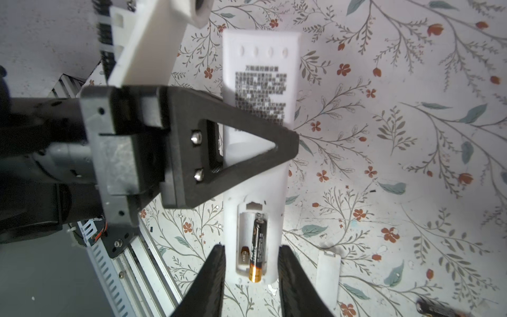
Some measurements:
10 cm forward along the gripper axis — would that still leave it short of the remote control?
No
I'm aiming for the cover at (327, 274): left or right from here?
Right
please estimate depth for the cover
Around 21.1 cm
Report the horizontal and vertical correction that brings the gripper in line with the remote control.
Right 0.7 cm and up 7.5 cm
